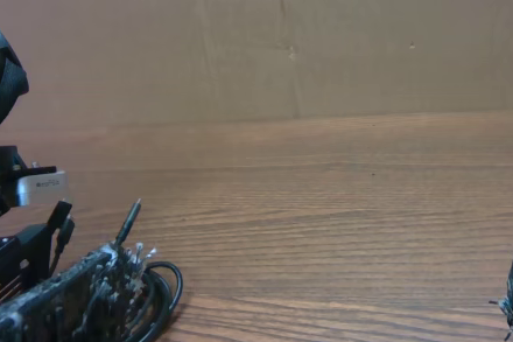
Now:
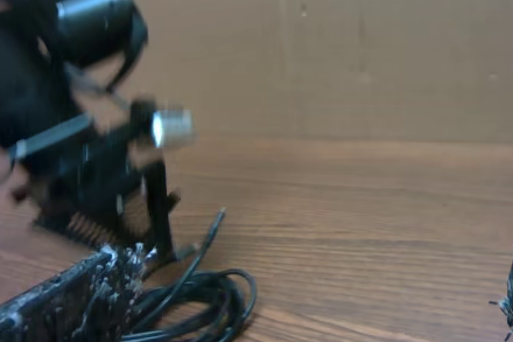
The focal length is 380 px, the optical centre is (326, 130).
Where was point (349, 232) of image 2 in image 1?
[280, 211]
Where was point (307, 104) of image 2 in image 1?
[233, 86]
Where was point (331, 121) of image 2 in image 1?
[260, 103]
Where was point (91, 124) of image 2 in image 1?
moved
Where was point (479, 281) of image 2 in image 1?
[406, 243]
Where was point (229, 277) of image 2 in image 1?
[153, 270]
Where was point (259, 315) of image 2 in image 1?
[188, 305]
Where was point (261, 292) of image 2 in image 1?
[190, 281]
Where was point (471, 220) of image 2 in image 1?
[398, 186]
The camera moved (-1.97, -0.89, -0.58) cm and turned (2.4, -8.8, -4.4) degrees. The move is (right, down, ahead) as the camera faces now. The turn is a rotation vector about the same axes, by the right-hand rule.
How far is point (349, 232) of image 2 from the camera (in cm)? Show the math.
In image 1: (280, 211)
Lens distortion: small
Without the rotation = (280, 211) rotated by (-2.4, 8.8, 4.4) degrees = (332, 226)
Parallax in x = 332 - 349 = -17 px
Pixels from centre = 332 - 326 = 6 px
Depth = (focal length * move right - pixels from centre * move ahead) / parallax = (380 * (-1.97) - 6 * (-0.58)) / (-17) = (-748.6 - (-3.48)) / (-17) = -745.12 / (-17) = 43.8 cm
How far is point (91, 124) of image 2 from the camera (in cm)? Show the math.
In image 1: it moved, so can't triangulate
Depth ≈ 28.1 cm
